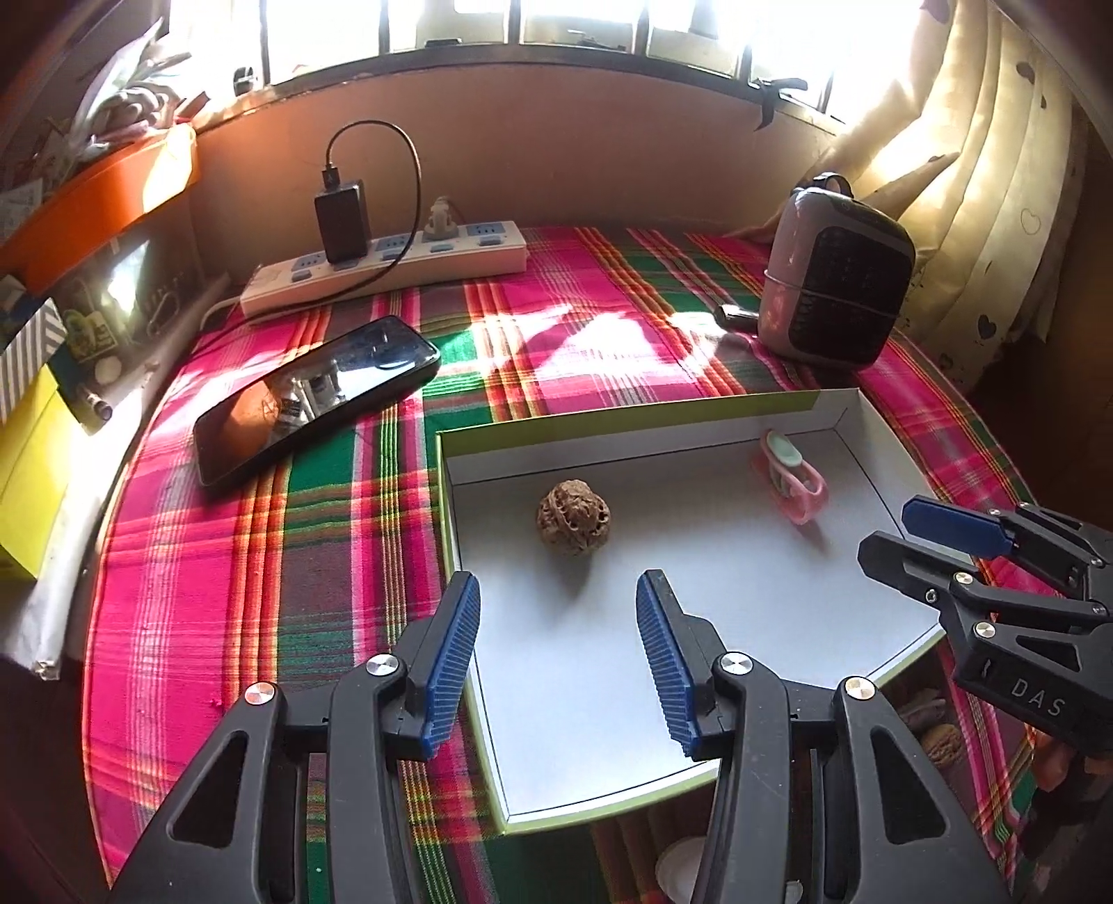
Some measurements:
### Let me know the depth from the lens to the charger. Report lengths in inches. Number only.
11.7

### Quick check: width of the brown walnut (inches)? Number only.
1.1

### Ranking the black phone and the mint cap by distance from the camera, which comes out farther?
black phone

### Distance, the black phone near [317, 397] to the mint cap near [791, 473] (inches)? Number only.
10.0

